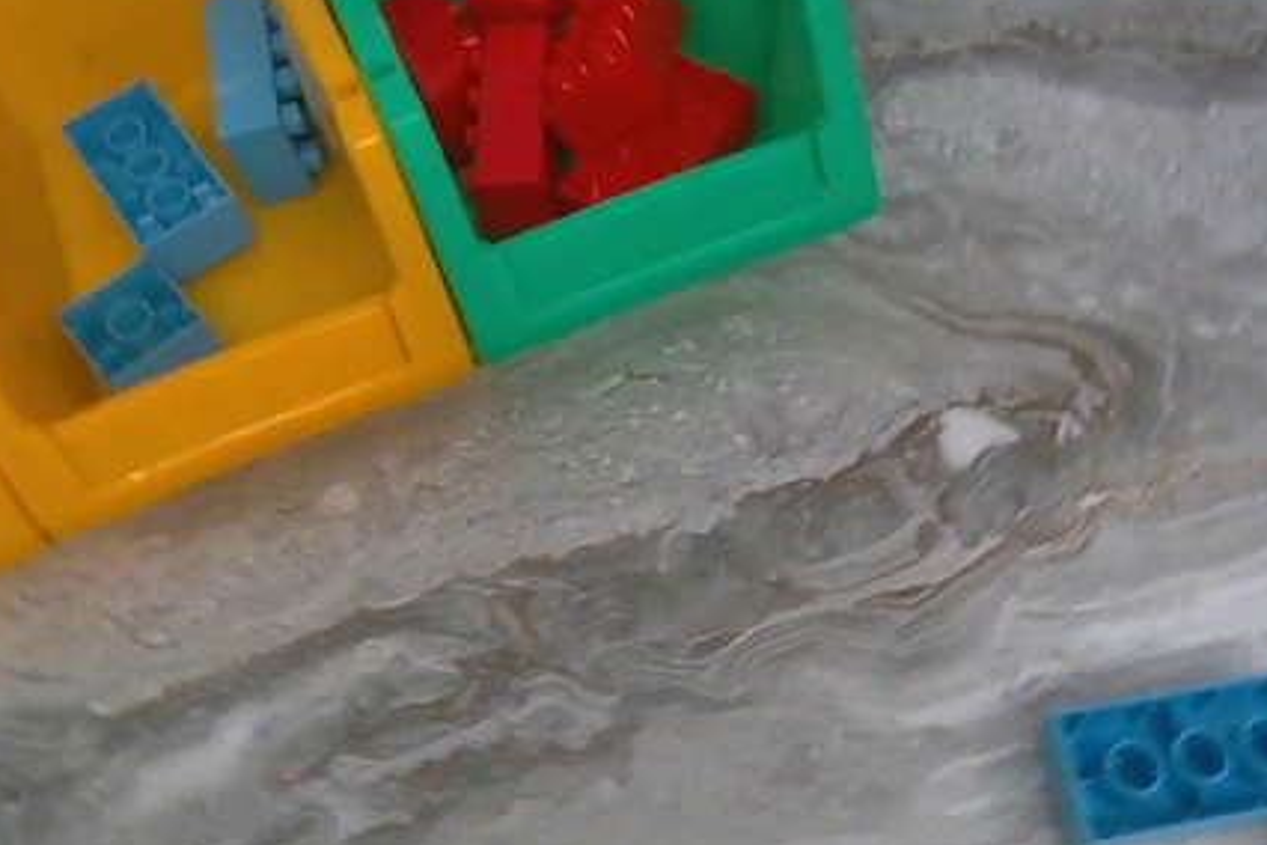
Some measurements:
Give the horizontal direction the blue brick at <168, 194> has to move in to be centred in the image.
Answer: Right
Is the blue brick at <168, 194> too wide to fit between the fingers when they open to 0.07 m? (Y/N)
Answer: N
